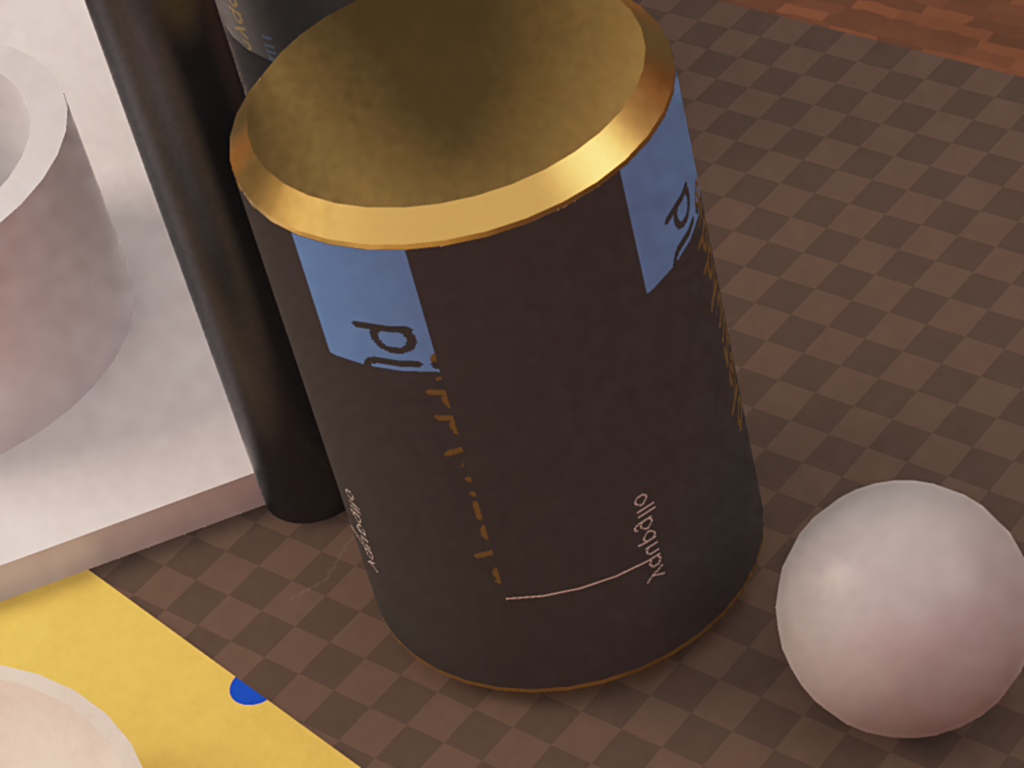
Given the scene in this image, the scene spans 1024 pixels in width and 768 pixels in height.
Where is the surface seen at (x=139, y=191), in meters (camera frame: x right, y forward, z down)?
(-0.084, 0.619, -0.043)

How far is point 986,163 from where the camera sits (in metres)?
0.579

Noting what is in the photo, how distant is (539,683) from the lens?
483mm

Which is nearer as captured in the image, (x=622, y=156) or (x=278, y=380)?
(x=622, y=156)

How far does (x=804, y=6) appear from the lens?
1.984 m

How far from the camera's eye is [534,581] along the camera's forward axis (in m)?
0.467

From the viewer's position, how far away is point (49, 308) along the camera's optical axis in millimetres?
552

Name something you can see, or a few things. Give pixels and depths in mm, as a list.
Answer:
- ball (903, 609): 437 mm

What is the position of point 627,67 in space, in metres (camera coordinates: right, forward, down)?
(0.018, 0.437, -0.050)

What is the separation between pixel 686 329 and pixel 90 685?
0.460 ft

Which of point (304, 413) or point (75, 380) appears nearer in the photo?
point (304, 413)

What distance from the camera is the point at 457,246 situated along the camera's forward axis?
1.377ft

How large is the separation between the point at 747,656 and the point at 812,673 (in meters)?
0.039

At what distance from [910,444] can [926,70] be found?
12.1 centimetres

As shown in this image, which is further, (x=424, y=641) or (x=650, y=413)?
(x=424, y=641)

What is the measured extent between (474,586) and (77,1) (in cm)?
27.4

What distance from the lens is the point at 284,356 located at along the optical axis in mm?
510

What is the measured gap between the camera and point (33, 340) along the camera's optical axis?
0.551 m
